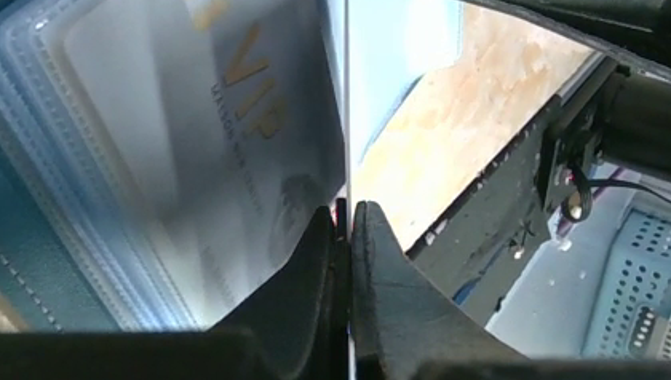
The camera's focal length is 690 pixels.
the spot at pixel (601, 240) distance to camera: 702 millimetres.
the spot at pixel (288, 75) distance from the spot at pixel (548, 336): 552 millimetres.
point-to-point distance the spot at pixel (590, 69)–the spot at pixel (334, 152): 304 millimetres.
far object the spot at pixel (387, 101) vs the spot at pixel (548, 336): The spot at pixel (548, 336).
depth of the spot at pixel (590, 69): 420 millimetres.
